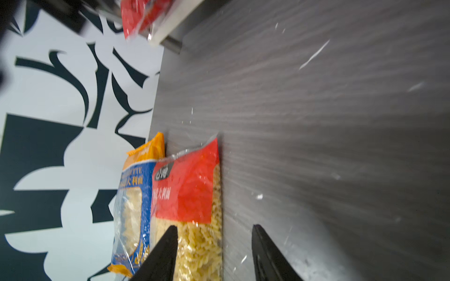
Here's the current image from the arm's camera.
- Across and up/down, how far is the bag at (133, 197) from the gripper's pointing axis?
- Left: 16.2cm / down: 15.1cm
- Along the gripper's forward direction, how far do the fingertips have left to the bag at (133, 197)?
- Approximately 17.9cm
